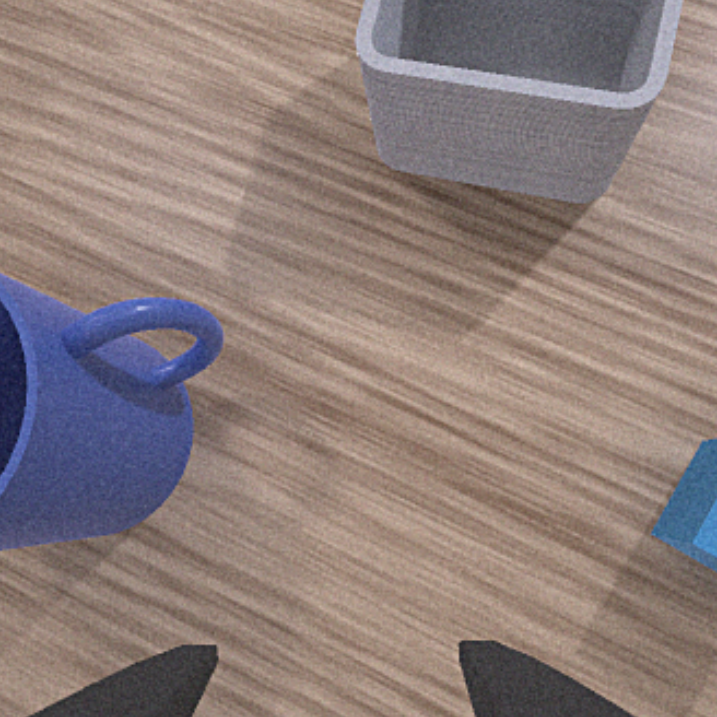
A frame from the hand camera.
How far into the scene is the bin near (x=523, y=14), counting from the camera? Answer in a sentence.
It's roughly 27.9 centimeters from the lens.

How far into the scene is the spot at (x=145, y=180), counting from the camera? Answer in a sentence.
It's roughly 29.7 centimeters from the lens.

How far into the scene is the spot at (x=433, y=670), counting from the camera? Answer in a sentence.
It's roughly 23.6 centimeters from the lens.

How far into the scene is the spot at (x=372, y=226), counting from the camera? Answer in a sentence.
It's roughly 27.7 centimeters from the lens.

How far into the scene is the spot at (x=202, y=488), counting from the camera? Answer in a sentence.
It's roughly 26.3 centimeters from the lens.

